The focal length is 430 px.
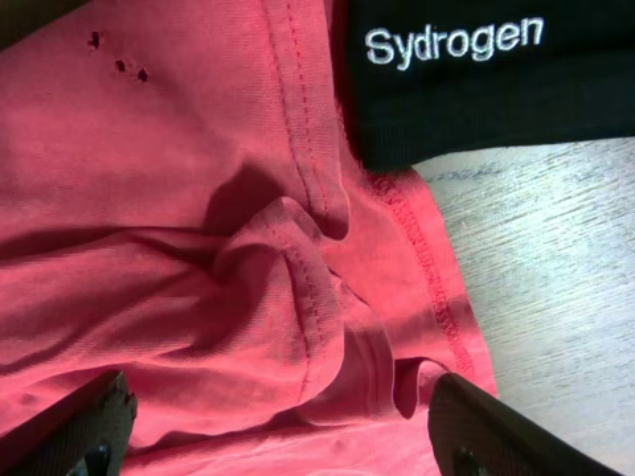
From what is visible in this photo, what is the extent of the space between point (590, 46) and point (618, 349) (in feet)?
0.49

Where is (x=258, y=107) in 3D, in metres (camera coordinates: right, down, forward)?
(-0.018, -0.039, 0.127)

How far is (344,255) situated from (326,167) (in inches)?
1.71

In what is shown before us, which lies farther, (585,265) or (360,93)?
(585,265)

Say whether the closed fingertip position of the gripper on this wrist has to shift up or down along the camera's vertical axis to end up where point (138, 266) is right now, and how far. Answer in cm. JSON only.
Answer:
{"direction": "up", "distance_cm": 2.5}

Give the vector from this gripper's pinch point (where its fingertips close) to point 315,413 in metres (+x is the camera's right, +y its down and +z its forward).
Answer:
(0.007, 0.050, 0.113)

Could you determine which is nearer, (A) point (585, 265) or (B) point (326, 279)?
(B) point (326, 279)

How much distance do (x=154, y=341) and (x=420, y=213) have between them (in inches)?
3.91

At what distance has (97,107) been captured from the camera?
4.76 inches

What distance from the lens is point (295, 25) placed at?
11.8 centimetres

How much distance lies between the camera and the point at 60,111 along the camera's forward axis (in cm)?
11.9

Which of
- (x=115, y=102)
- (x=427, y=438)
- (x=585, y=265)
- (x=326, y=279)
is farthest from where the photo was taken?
(x=427, y=438)

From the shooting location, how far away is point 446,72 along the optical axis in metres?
0.12

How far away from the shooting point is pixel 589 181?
6.29 inches

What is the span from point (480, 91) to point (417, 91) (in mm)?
20

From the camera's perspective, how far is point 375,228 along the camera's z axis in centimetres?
15.8

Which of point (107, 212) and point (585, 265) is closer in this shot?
point (107, 212)

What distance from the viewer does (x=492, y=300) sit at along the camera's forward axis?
19.0cm

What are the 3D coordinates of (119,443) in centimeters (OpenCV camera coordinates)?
(-4.1, 4.3, 8.6)

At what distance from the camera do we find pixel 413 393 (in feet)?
0.63

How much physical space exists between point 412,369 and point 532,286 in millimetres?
63

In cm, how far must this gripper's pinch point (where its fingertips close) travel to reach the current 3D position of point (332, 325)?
5.4

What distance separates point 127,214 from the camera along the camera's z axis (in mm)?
141

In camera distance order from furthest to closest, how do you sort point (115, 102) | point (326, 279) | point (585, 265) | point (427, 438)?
point (427, 438), point (585, 265), point (326, 279), point (115, 102)

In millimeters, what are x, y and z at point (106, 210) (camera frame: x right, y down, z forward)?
(-71, -9, 138)

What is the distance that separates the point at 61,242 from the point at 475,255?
154 millimetres

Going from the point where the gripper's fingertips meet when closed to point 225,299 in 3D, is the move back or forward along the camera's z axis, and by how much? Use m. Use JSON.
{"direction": "forward", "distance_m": 0.046}
